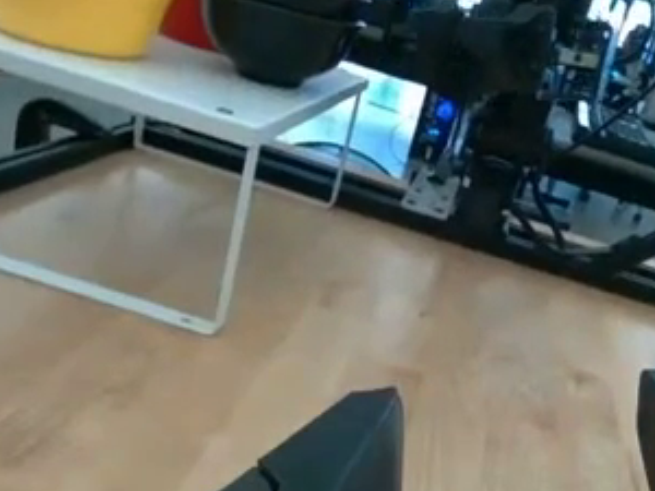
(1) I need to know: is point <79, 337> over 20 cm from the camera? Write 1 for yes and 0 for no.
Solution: 1
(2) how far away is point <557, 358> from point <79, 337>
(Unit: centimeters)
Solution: 33.5 cm.
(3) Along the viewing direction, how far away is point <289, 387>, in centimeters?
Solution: 42.2 cm.
